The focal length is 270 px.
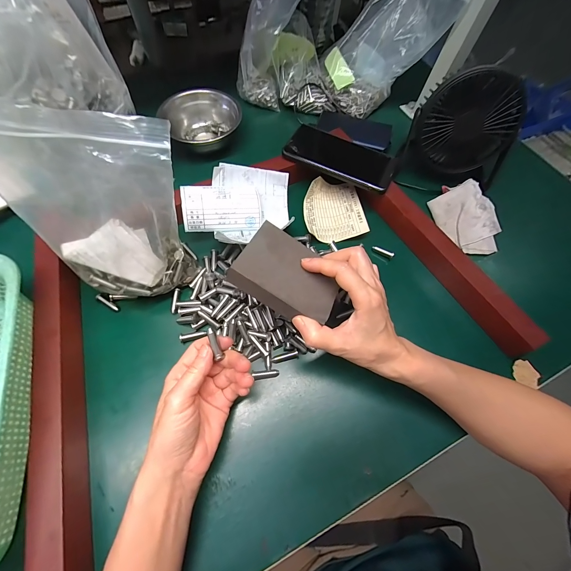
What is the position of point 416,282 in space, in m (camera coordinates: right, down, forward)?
(0.183, -0.005, 0.383)

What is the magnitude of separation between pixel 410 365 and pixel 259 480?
180 millimetres

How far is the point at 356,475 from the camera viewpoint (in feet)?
0.867

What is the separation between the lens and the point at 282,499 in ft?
0.833

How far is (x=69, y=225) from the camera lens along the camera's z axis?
24.9cm

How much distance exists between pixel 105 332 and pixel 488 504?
0.671 meters

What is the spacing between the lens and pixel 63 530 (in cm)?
21.3

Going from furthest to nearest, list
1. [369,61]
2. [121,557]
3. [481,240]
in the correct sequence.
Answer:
[369,61]
[481,240]
[121,557]

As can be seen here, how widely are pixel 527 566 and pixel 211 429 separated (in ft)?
1.898

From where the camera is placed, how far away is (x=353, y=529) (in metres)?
0.365

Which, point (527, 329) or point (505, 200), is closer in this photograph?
point (527, 329)

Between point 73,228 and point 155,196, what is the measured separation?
0.090 meters

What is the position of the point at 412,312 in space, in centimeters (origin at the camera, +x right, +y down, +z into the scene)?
(18.0, 3.8, 38.6)

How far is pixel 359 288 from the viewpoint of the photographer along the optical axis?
0.780 ft

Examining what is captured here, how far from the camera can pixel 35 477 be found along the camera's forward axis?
22.9cm

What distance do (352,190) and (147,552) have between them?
18.06 inches

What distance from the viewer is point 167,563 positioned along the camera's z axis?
20.5cm

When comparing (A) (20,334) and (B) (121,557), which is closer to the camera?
(B) (121,557)

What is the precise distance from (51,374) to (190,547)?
20.3 cm

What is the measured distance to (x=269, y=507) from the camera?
251 mm

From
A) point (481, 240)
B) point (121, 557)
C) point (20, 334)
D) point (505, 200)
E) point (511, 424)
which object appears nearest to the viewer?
point (121, 557)

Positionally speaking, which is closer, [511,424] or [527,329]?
[511,424]

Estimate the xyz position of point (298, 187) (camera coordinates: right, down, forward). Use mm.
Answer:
(19, -145, 405)
